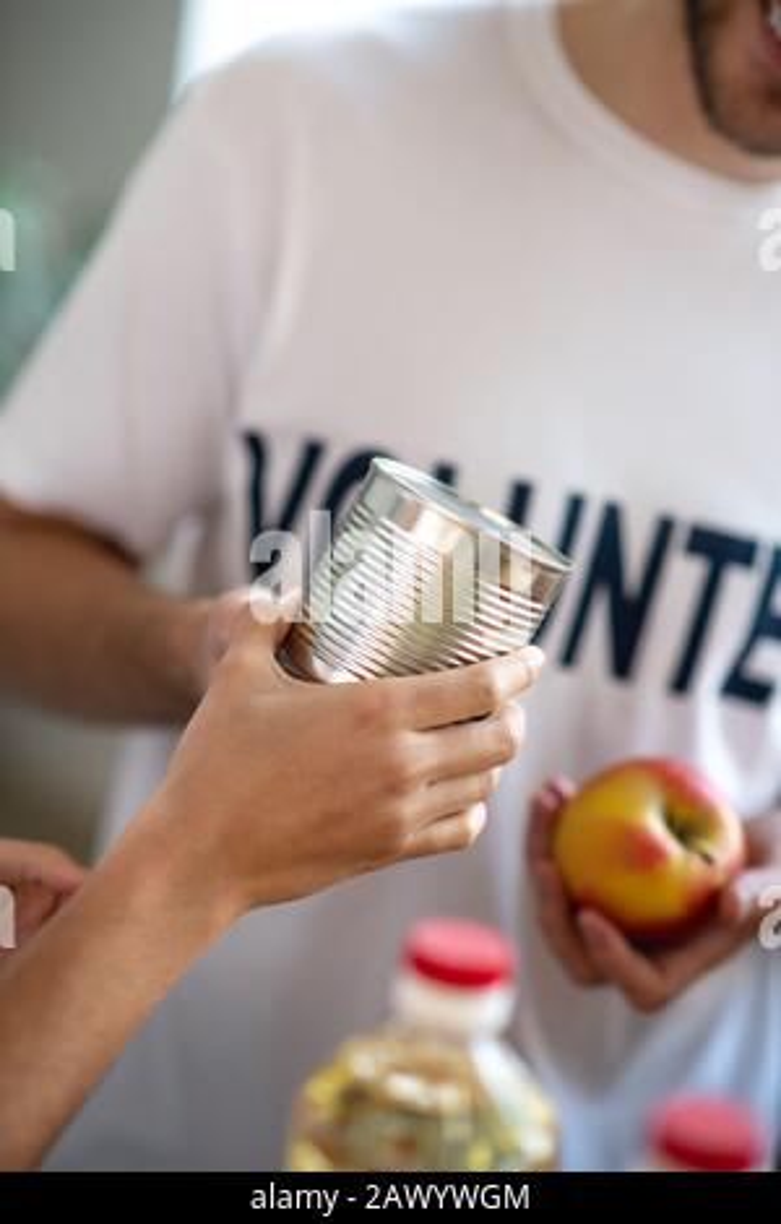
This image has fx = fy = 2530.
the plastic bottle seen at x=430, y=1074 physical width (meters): 0.087
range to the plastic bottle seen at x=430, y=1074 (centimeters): 97.1
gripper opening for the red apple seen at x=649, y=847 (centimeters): 7.7
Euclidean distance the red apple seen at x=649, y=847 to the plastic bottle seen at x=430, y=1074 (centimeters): 13.1
